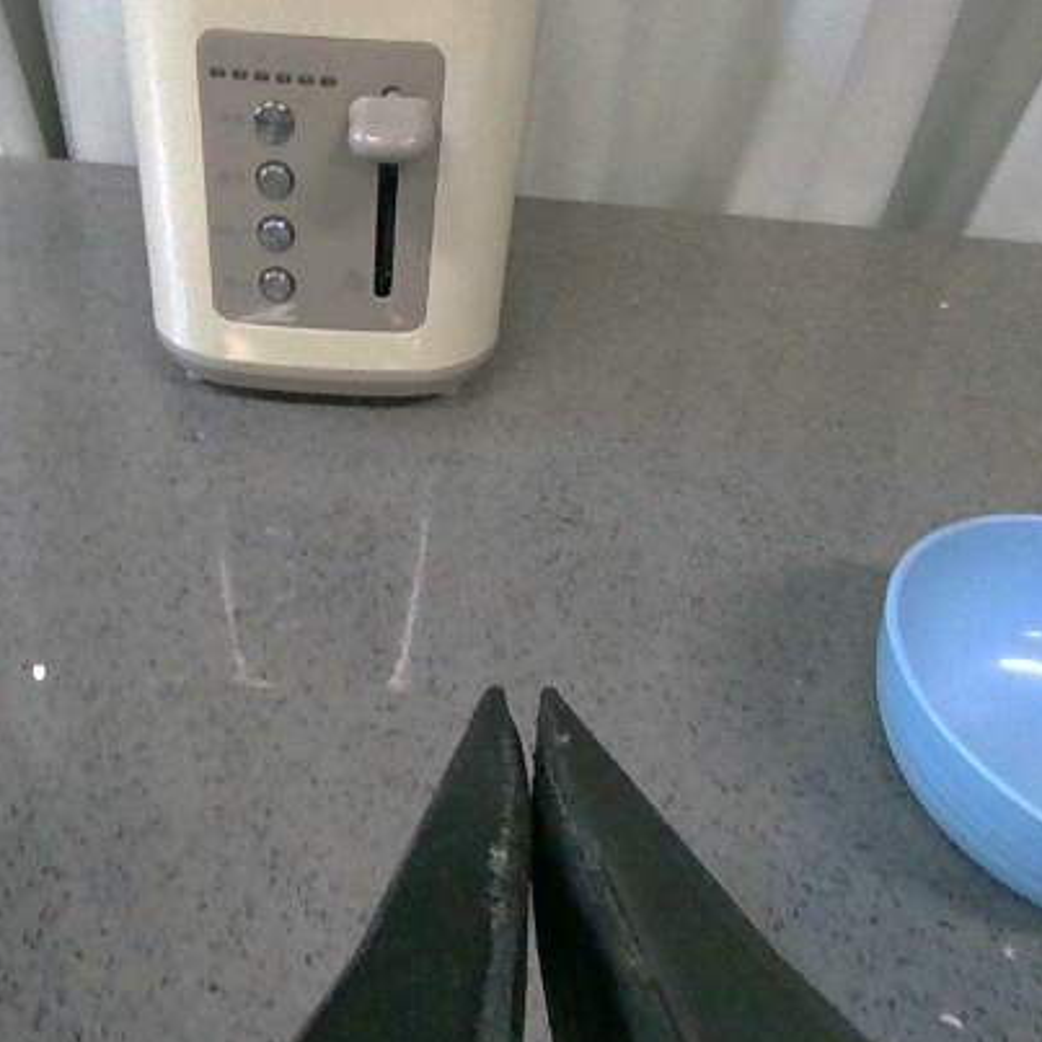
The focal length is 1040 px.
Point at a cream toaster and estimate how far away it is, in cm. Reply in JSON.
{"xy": [334, 27], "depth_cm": 35.1}
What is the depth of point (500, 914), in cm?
7.0
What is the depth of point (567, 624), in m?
0.368
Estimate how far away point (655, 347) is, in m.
0.555
